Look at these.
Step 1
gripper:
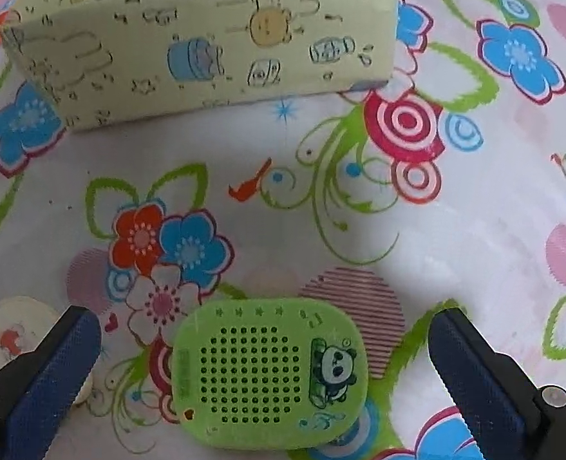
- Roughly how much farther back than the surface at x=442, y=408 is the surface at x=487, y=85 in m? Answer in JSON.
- {"value_m": 0.060}
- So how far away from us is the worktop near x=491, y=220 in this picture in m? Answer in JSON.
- {"value_m": 0.204}
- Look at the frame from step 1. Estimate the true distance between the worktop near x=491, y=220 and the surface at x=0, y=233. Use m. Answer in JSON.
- {"value_m": 0.301}
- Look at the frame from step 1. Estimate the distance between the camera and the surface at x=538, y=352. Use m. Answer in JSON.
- {"value_m": 0.179}
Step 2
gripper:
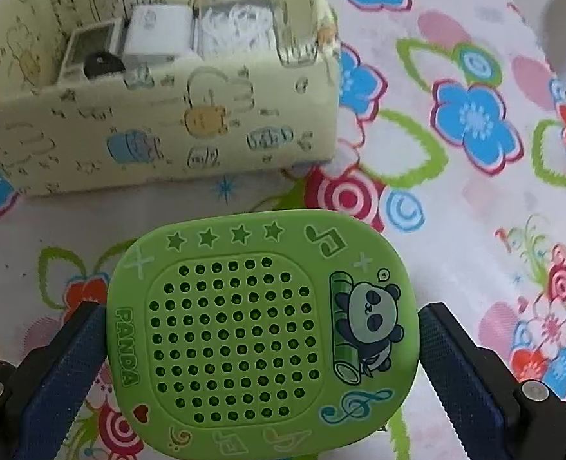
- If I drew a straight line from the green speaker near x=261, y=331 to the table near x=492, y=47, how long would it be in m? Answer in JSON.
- {"value_m": 0.340}
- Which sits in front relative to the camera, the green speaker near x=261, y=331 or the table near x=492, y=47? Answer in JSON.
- {"value": "green speaker"}
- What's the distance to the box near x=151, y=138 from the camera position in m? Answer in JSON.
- {"value_m": 0.185}
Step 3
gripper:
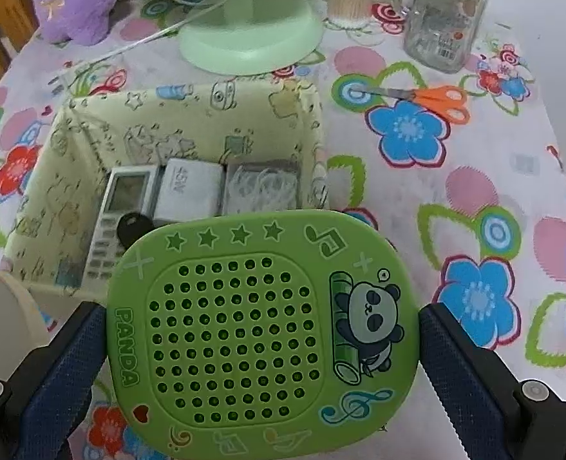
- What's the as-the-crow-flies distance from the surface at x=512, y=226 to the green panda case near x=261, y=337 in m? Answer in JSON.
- {"value_m": 0.294}
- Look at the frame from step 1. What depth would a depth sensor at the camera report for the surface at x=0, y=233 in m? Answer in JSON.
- {"value_m": 0.210}
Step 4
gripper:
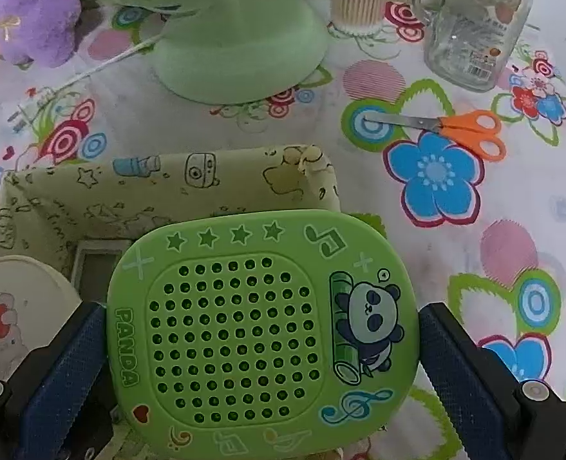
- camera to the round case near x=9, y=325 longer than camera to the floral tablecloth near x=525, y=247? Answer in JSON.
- {"value": false}
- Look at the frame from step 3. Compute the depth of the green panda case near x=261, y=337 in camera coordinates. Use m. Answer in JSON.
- {"value_m": 0.108}
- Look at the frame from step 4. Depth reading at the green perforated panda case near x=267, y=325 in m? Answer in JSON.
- {"value_m": 0.110}
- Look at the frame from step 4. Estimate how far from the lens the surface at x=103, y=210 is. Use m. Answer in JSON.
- {"value_m": 0.221}
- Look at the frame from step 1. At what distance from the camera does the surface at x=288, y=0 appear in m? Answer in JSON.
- {"value_m": 0.155}
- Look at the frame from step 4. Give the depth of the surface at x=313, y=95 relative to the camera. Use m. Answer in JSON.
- {"value_m": 0.333}
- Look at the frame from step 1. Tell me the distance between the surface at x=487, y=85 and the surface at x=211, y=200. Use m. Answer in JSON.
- {"value_m": 0.200}
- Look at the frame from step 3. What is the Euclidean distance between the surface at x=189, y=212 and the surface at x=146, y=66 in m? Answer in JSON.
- {"value_m": 0.239}
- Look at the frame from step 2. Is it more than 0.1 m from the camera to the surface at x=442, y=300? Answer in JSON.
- {"value": true}
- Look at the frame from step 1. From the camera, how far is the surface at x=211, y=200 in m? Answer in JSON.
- {"value_m": 0.212}
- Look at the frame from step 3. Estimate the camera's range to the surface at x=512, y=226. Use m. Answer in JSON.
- {"value_m": 0.311}
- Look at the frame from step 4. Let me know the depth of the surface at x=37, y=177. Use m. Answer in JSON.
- {"value_m": 0.200}
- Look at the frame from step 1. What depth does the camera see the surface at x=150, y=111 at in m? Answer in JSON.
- {"value_m": 0.220}
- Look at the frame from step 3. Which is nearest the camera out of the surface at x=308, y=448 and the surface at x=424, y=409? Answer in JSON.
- {"value": "surface at x=308, y=448"}
